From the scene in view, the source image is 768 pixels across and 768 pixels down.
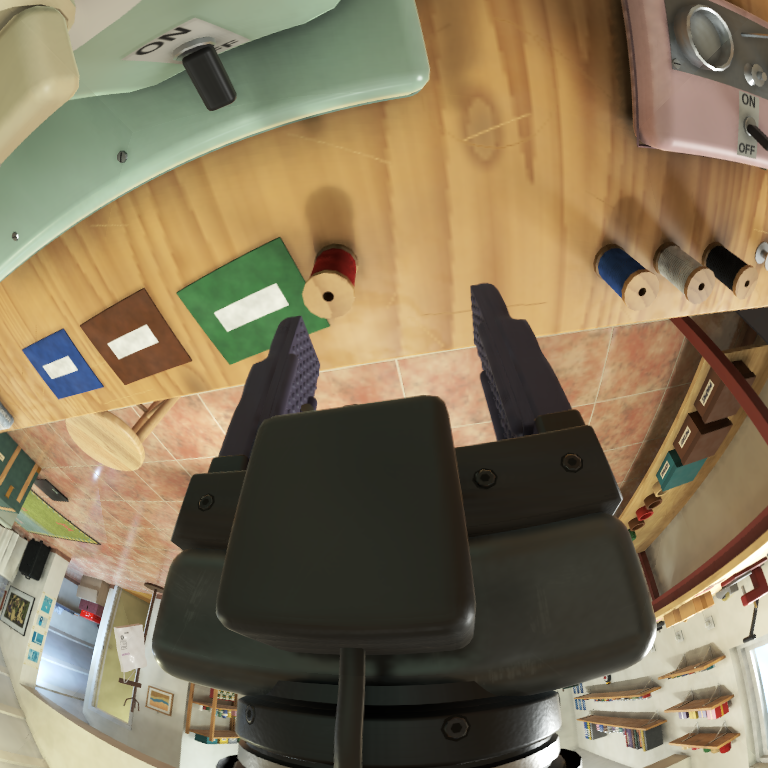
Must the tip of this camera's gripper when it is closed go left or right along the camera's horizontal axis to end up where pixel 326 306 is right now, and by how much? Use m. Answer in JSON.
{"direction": "left", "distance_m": 0.037}

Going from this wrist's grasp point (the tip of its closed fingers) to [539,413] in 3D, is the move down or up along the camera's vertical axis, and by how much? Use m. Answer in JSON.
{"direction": "down", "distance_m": 0.032}

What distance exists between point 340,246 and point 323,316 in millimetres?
53

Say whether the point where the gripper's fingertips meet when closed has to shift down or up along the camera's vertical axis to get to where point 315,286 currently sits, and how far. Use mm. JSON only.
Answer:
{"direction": "up", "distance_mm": 32}

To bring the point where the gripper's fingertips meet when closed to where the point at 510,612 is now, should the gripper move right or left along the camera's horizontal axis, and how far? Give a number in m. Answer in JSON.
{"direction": "right", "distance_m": 0.017}

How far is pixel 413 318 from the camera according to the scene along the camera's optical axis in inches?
10.96

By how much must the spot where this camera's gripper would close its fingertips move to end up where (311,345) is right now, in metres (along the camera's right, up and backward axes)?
(-0.034, -0.008, -0.004)

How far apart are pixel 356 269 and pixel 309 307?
0.168ft

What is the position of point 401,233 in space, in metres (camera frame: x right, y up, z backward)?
(0.012, 0.100, -0.233)

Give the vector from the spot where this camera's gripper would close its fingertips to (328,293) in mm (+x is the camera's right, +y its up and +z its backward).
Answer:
(-37, 31, -65)

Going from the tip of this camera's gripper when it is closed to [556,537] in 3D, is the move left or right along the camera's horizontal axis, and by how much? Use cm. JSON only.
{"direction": "right", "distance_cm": 2.7}

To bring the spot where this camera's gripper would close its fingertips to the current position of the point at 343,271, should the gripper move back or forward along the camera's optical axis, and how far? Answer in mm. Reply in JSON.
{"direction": "forward", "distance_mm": 57}

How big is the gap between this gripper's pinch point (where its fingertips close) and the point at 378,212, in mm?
109

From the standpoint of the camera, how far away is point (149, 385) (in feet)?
1.053

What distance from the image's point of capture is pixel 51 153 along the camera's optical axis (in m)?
0.114

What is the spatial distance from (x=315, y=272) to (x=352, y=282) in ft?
0.075

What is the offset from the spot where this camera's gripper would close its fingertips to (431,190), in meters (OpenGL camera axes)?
(0.028, 0.098, -0.056)

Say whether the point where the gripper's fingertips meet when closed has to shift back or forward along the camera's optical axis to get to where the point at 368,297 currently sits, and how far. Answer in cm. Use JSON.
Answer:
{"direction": "forward", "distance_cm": 11.0}

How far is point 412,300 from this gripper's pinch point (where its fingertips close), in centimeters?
11.9

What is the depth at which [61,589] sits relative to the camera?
4.232m
